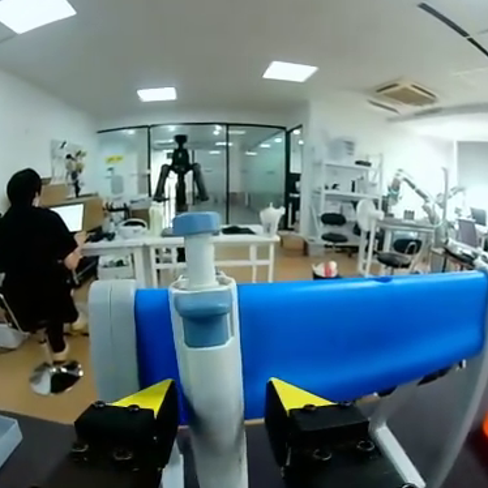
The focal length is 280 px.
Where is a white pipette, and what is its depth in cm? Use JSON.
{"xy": [208, 384], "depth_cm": 9.3}
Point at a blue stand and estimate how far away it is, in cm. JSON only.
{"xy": [351, 329], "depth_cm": 13.0}
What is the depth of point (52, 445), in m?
0.281
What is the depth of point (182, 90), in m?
3.649
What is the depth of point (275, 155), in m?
5.373
